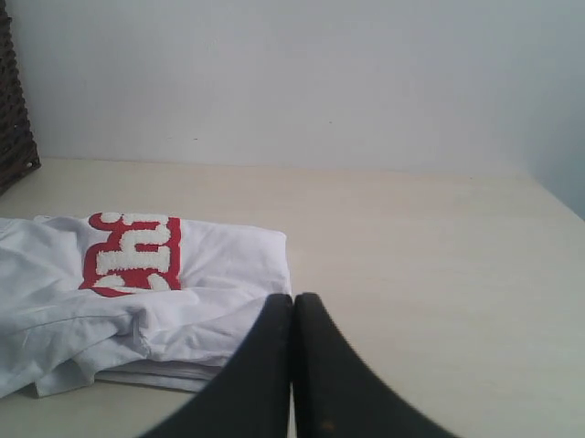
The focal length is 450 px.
Estimate the distance from the camera to point (509,286). Reply in plain English.
Answer: Maybe 463 millimeters.
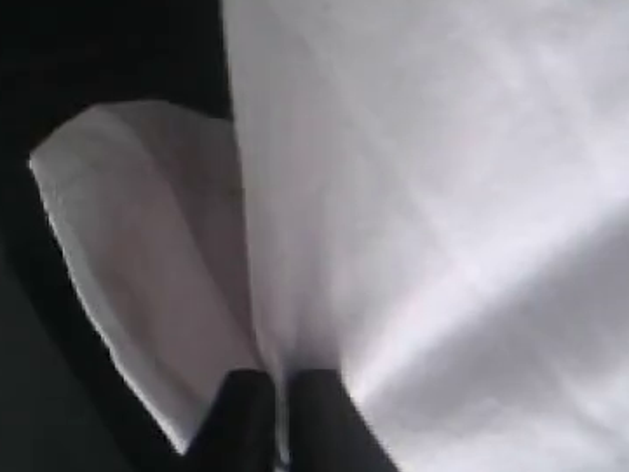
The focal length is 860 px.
Estimate the distance from the camera to point (593,68). Reply in plain English.
Answer: Maybe 139 millimeters.
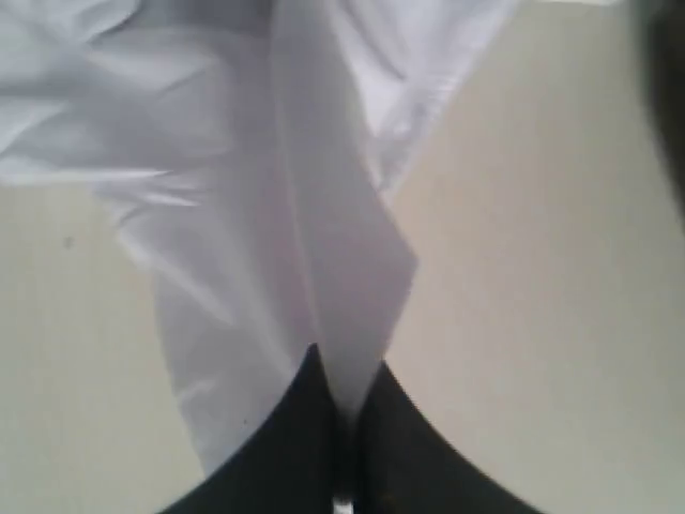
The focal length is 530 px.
Estimate the distance from the camera to point (421,121). Reply in plain English.
Answer: Maybe 240 millimeters.
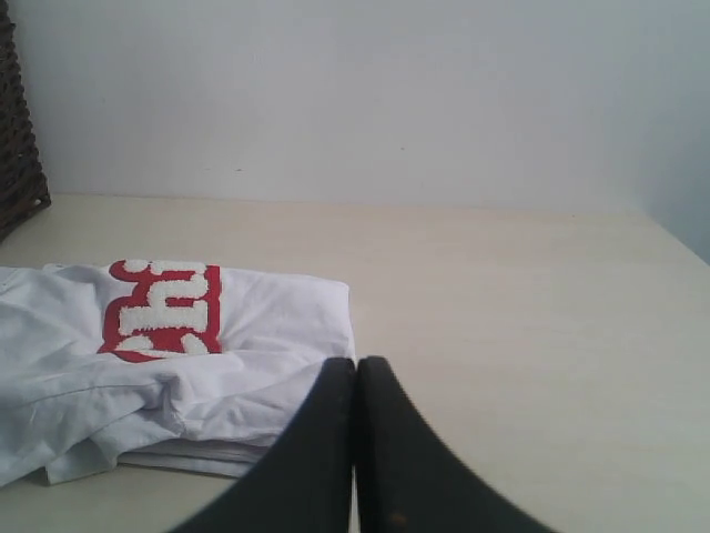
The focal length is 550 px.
Estimate the distance from the camera to point (337,212). Reply in plain English.
Answer: Maybe 684 millimeters.
